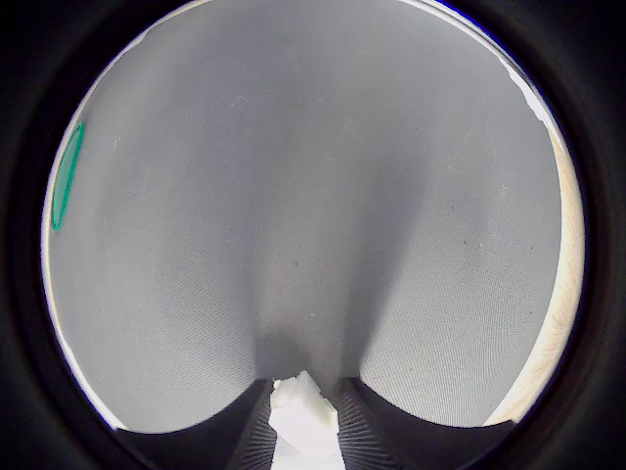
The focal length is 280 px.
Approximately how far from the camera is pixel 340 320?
75 mm

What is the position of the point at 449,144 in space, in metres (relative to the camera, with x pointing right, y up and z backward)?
(0.043, 0.031, -0.072)

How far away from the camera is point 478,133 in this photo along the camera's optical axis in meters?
0.072

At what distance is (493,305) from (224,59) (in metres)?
0.135

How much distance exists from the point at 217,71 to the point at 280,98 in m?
0.031

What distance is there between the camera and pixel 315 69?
0.072 metres

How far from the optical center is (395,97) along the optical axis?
0.072 metres

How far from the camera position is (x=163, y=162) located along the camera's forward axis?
74mm

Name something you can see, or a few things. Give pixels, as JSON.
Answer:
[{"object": "terminal", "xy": [301, 405]}]

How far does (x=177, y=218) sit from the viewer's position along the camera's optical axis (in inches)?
2.94

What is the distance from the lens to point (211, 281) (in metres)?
0.075

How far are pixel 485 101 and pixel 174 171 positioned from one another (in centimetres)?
12.1

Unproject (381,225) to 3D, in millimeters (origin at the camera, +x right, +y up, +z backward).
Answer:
(18, 5, -74)

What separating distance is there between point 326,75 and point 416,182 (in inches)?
1.74

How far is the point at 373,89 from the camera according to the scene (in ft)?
0.235
